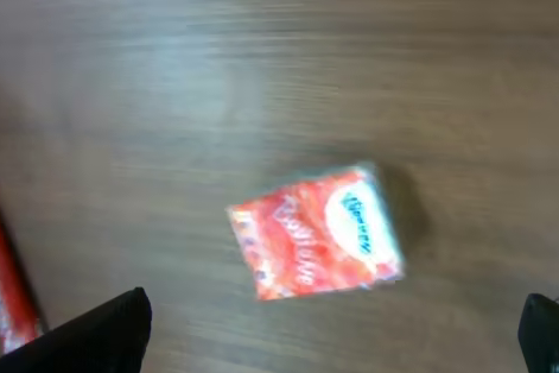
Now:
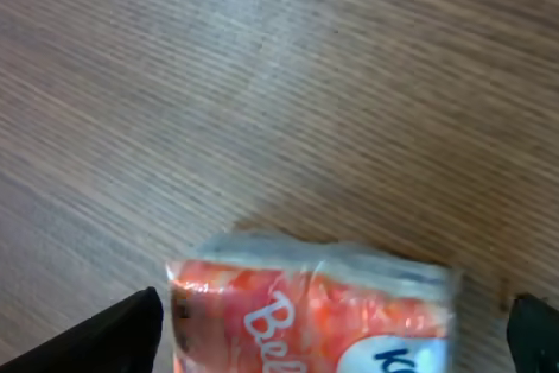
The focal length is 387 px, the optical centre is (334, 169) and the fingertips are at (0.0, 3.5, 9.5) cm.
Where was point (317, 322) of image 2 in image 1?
[308, 202]
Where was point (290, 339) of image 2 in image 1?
[298, 216]
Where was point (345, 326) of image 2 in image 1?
[320, 196]
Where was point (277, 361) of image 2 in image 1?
[295, 231]
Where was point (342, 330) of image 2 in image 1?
[320, 199]
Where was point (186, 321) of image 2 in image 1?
[245, 229]
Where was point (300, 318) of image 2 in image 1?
[299, 204]
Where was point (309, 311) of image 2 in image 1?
[302, 199]
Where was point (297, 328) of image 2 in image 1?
[299, 209]
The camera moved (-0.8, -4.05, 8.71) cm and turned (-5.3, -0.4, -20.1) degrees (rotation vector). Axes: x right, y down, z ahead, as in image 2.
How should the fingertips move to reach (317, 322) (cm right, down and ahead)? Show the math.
In image 1: (308, 202)
Lens distortion: small
With the camera's turn undone = (308, 202) rotated by (5.3, 0.4, 20.1) degrees = (307, 156)
Parallax in y = 156 − 322 = -166 px
Pixels from centre = 156 − 169 = -13 px
Depth = (focal length × move down − pixels from centre × move ahead) / parallax = (387 × (-4.05) − (-13) × 8.71) / (-166) = (-1567.35 − (-113.23)) / (-166) = -1454.12 / (-166) = 8.8 cm
Right of the camera = (x − centre x) × depth / focal length = (317 − 334) × 8.8 / 387 = -0.4 cm
Down from the camera = (y − centre y) × depth / focal length = (322 − 169) × 8.8 / 387 = 3.5 cm
Offset = (right, down, depth) − fingertips = (-0.4, 3.5, 8.8) − (0.0, 3.5, 9.5) = (-0.4, 0.0, -0.7) cm
If I closed now, would that point be between the fingertips? yes
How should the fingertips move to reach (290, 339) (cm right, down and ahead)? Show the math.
In image 1: (298, 216)
Lens distortion: small
With the camera's turn undone = (298, 216) rotated by (5.3, 0.4, 20.1) degrees = (293, 166)
Parallax in y = 166 − 339 = -173 px
Pixels from centre = 166 − 169 = -3 px
Depth = (focal length × move down − pixels from centre × move ahead) / parallax = (387 × (-4.05) − (-3) × 8.71) / (-173) = (-1567.35 − (-26.13)) / (-173) = -1541.22 / (-173) = 8.9 cm
Right of the camera = (x − centre x) × depth / focal length = (290 − 334) × 8.9 / 387 = -1.0 cm
Down from the camera = (y − centre y) × depth / focal length = (339 − 169) × 8.9 / 387 = 3.9 cm
Offset = (right, down, depth) − fingertips = (-1.0, 3.9, 8.9) − (0.0, 3.5, 9.5) = (-1.0, 0.4, -0.6) cm
If I closed now, would that point be between the fingertips? yes
